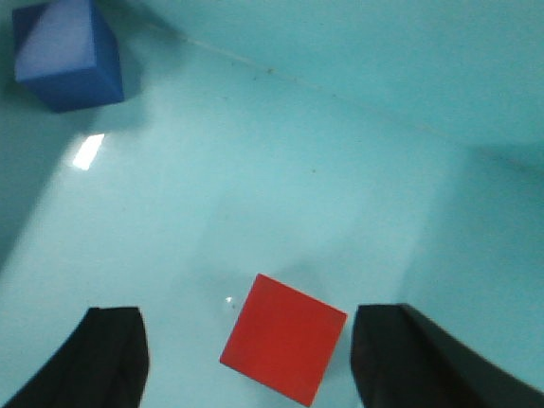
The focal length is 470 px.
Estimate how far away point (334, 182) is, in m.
0.219
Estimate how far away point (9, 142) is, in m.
0.233
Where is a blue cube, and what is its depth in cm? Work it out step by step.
Location: (66, 52)
Endpoints: (14, 61), (119, 48)
Apparent size = √((119 − 14)² + (61 − 48)²) = 106 px
Actual size ≈ 5.0 cm
Depth = focal length × actual size ÷ apparent size = 470 × 5.0 ÷ 106 = 22.2 cm
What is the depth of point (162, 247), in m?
0.219
